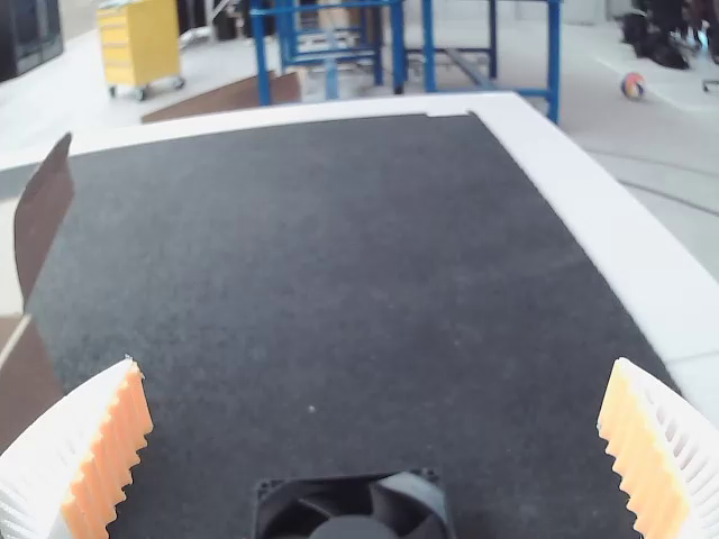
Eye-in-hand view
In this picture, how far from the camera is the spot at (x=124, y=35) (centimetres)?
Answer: 318.5 centimetres
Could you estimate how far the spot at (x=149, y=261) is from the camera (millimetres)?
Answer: 566 millimetres
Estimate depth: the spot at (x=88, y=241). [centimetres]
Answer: 61.2 centimetres
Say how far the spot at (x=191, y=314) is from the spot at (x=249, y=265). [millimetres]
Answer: 87 millimetres
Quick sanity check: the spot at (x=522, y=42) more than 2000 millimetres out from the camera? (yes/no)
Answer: yes
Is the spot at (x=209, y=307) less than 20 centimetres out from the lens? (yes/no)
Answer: no
